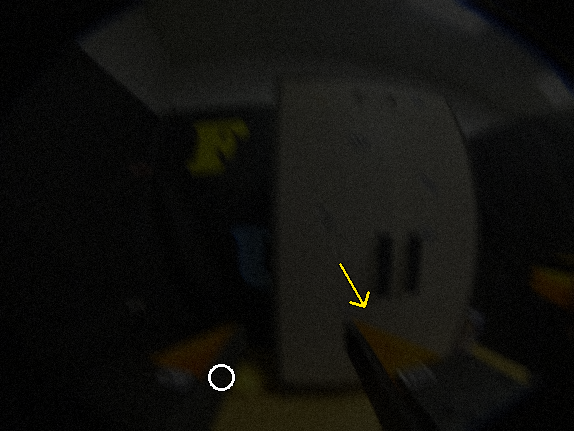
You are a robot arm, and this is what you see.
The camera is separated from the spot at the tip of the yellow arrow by 16.3 in.
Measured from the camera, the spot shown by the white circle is 3.1 in away.
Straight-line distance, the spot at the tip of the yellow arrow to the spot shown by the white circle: 16.4 in.
